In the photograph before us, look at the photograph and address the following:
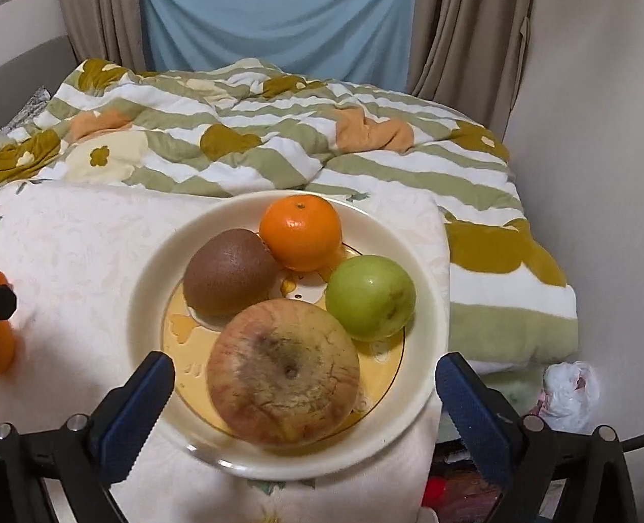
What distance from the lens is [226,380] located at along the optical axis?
11.4cm

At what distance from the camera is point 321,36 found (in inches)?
43.95

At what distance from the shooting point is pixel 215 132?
0.647 metres

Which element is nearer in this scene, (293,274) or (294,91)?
(293,274)

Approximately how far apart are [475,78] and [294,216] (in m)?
1.255

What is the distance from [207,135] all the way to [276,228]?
56.9cm

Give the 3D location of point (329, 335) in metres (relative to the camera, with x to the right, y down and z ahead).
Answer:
(0.003, 0.031, 0.131)

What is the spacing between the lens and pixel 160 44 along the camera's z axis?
1.158 metres

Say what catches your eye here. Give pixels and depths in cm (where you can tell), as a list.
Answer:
- large reddish apple [283, 372]: 11.7 cm
- white bag [570, 388]
- cream plate [150, 287]: 18.5 cm
- striped quilt [252, 150]: 56.2 cm
- green apple [370, 297]: 16.3 cm
- brown kiwi [228, 278]: 17.5 cm

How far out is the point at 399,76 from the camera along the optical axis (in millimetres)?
1208

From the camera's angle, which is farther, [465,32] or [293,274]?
[465,32]

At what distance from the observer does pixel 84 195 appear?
286 millimetres

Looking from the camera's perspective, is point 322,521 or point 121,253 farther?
point 121,253

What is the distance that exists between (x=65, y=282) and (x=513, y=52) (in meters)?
1.350

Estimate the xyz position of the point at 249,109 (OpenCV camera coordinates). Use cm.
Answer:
(-22.1, -47.7, 86.9)

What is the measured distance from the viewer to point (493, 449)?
6.3 cm

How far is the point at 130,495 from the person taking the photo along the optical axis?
0.382ft

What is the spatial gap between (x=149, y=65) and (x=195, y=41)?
11.77 inches
